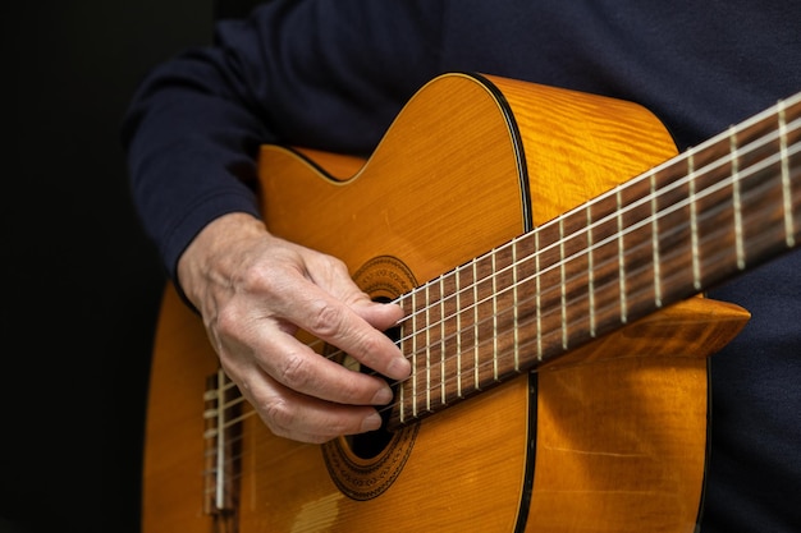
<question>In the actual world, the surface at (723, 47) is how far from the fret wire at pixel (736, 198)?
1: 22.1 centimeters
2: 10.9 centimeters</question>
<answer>1</answer>
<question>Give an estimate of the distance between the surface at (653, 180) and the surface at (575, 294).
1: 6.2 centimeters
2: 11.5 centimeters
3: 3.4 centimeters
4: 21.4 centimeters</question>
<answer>1</answer>
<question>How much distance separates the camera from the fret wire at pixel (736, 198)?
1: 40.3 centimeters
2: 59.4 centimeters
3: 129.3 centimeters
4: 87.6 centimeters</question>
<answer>2</answer>
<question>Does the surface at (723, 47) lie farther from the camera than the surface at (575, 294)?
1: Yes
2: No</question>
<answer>1</answer>
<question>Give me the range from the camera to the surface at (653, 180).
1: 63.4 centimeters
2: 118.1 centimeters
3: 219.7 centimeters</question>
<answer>1</answer>
